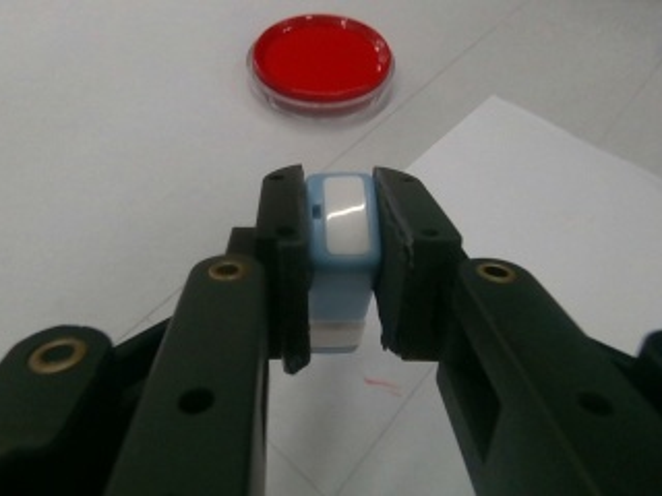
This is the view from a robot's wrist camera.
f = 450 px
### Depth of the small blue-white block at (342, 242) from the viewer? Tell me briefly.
103mm.

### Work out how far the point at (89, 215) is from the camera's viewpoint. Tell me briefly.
It's roughly 190mm from the lens.

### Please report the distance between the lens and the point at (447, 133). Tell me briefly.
Maybe 234mm.

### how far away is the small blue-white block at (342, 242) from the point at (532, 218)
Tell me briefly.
Just about 136mm.

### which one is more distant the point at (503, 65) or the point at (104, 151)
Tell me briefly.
The point at (503, 65) is the more distant one.

